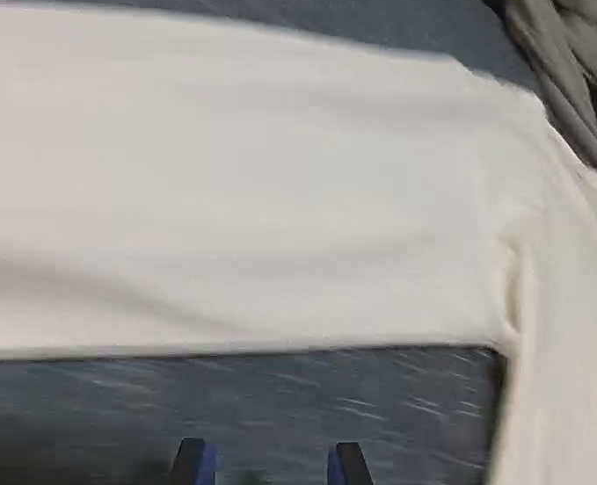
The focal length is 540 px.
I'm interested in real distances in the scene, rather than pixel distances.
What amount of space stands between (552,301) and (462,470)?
0.147 metres

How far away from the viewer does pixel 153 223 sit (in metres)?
0.157

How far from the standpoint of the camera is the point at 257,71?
0.718 ft

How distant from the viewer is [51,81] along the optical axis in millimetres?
162

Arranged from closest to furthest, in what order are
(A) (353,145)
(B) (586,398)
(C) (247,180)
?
(C) (247,180)
(A) (353,145)
(B) (586,398)

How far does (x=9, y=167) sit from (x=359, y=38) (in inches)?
9.35

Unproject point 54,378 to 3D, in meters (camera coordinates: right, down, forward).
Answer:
(-0.065, 0.035, 0.131)

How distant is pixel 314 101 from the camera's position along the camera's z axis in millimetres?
233

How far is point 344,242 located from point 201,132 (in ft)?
0.217

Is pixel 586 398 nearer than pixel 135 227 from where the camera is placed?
No

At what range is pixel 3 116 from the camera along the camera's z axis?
0.477ft

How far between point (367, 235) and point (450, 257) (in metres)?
0.053

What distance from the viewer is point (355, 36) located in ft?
1.029

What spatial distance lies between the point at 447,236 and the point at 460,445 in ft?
0.314

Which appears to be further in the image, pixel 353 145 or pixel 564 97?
pixel 564 97

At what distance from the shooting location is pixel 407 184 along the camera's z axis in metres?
0.246

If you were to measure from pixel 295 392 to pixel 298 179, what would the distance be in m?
0.079

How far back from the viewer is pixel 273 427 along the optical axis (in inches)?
6.47

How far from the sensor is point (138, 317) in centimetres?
14.6

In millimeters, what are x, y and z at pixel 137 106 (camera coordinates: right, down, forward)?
(-54, -48, 176)

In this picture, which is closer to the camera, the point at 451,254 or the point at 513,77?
the point at 451,254

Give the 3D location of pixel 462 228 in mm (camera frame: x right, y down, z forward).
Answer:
(82, -8, 261)

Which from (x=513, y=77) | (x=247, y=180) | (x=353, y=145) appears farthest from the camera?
(x=513, y=77)
